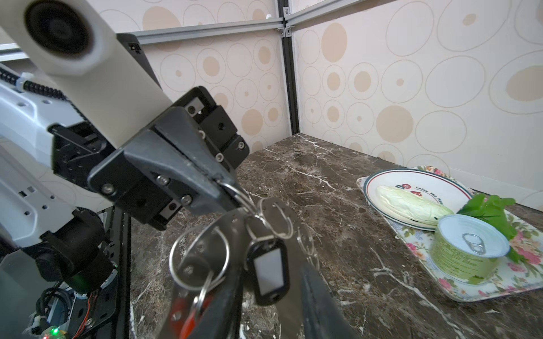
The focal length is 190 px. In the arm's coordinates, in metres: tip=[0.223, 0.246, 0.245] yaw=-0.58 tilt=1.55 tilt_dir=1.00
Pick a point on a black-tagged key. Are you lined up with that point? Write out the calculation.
Black-tagged key: pixel (266, 253)
Where the gripper would land if it went straight down: (269, 276)
Offset right in the image ≈ 0.002 m
Offset up in the image ≈ 0.002 m
Image right, in the arm's axes = (cos(yaw), sin(yaw)) = (cos(-0.58), sin(-0.58)) = (0.836, -0.548)
Image up, in the arm's axes = (-sin(yaw), cos(yaw)) = (0.548, 0.836)
Move = offset right × image right + offset up × image up = 0.002 × (0.836, -0.548) + 0.002 × (0.548, 0.836) = (0.003, 0.001) m
New position = tip + move = (0.223, 0.246) + (0.003, 0.001) = (0.226, 0.247) m
Length of the move = √(0.003² + 0.001²) = 0.003 m
Lined up (within 0.02 m)? 0.003 < 0.02, so yes
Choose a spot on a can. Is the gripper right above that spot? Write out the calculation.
Can: pixel (468, 247)
Where the gripper would land if it went straight down: (269, 276)
Offset right in the image ≈ 0.258 m
Offset up in the image ≈ 0.122 m
Image right, in the arm's axes = (cos(yaw), sin(yaw)) = (cos(-0.58), sin(-0.58)) = (0.836, -0.548)
Image up, in the arm's axes = (-sin(yaw), cos(yaw)) = (0.548, 0.836)
Move = offset right × image right + offset up × image up = 0.258 × (0.836, -0.548) + 0.122 × (0.548, 0.836) = (0.283, -0.039) m
New position = tip + move = (0.223, 0.246) + (0.283, -0.039) = (0.506, 0.207) m
Length of the move = √(0.283² + (-0.039)²) = 0.286 m
Lined up (within 0.02 m)? 0.286 ≥ 0.02, so no
